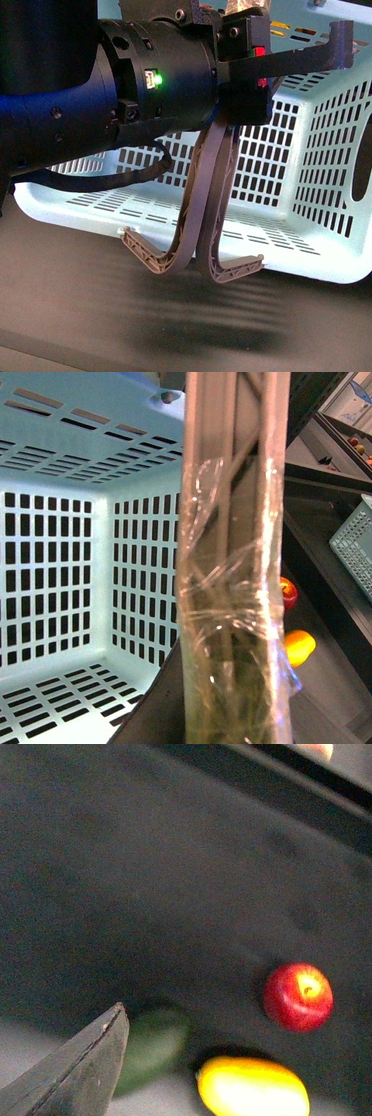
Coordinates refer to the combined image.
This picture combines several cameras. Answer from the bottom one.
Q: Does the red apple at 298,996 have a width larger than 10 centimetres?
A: No
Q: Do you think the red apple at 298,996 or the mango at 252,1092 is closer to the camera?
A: The mango
